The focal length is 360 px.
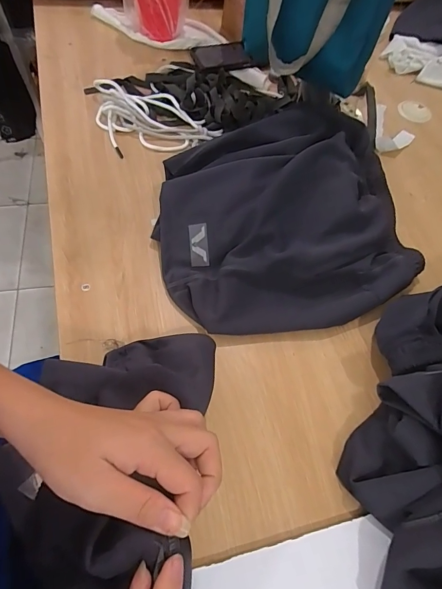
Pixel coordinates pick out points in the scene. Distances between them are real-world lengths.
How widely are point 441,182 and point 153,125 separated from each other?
1.682ft

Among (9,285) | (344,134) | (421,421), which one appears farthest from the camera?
(9,285)

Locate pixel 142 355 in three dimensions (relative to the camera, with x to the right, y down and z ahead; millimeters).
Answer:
(-93, 72, 425)

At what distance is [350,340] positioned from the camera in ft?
1.546

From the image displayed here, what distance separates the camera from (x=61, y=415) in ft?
0.772

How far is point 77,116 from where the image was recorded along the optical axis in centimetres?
63.5

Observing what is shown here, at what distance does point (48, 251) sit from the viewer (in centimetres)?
134.8

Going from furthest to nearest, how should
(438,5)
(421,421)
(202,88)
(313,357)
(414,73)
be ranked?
(438,5) → (414,73) → (202,88) → (313,357) → (421,421)

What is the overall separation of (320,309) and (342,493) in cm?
21.2

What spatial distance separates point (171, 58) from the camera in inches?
29.10

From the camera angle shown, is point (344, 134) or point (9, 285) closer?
point (344, 134)

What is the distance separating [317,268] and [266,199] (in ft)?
0.371

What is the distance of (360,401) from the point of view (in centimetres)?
43.1

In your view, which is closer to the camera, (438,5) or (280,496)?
(280,496)

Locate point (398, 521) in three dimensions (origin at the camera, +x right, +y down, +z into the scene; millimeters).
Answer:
(174, 222, 350)

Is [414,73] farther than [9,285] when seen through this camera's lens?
No

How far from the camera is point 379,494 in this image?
0.359m

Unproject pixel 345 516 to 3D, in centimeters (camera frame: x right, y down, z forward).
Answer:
(12.9, 23.1, 37.1)

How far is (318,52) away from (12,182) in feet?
4.744

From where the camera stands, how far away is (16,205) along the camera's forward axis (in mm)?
1476

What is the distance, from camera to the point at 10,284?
1.308 meters

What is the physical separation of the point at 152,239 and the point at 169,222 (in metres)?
0.037

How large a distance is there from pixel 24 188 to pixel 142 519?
162.2 centimetres
